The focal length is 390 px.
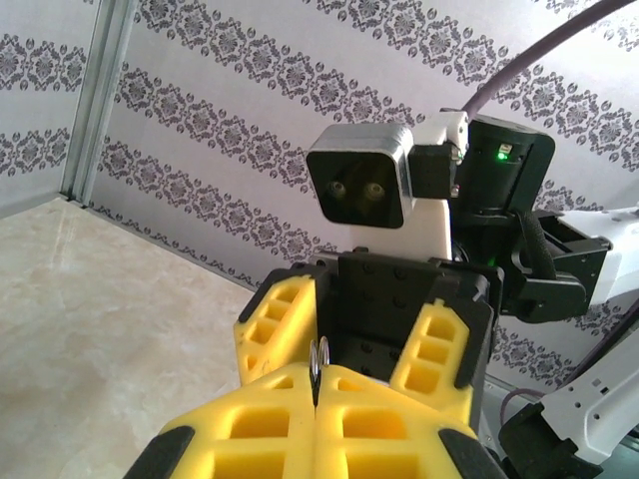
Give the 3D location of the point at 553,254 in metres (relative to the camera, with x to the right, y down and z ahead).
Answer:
(0.157, 0.008, 0.255)

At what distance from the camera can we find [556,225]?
290mm

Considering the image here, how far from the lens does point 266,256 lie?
0.742m

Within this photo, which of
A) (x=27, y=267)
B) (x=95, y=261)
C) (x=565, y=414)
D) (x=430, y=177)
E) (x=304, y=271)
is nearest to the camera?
(x=430, y=177)

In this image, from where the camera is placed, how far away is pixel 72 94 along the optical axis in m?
0.629

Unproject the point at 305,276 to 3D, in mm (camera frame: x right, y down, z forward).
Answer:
(-4, 16, 189)

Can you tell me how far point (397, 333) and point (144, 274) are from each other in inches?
19.01

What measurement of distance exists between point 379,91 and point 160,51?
363 mm

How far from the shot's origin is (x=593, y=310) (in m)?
0.706

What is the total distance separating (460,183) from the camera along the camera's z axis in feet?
0.753

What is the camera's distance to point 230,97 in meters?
0.649

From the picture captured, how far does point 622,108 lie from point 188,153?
2.283 feet

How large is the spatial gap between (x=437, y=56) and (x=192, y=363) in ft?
1.823

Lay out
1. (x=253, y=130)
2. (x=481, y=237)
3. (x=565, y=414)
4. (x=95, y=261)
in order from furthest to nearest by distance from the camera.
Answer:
(x=253, y=130) > (x=95, y=261) > (x=565, y=414) > (x=481, y=237)

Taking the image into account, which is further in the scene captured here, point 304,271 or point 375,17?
point 375,17

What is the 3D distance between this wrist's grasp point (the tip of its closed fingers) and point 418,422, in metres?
0.033

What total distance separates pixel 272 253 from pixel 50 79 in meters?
0.439

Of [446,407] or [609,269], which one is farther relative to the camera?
[609,269]

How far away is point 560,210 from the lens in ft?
2.119

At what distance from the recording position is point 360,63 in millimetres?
606

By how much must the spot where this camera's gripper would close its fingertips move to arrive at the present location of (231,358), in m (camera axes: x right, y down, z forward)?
(-0.107, 0.117, 0.418)

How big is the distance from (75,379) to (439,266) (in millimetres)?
385

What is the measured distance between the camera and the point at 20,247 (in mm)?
515

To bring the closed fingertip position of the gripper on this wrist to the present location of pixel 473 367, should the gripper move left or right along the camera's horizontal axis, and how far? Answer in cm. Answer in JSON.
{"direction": "right", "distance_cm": 5.3}

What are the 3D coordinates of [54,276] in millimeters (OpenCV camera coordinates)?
(-330, 44, 497)

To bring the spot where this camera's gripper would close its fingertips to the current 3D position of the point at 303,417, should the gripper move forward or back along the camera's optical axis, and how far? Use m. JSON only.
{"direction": "back", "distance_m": 0.026}

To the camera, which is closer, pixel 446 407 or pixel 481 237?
pixel 446 407
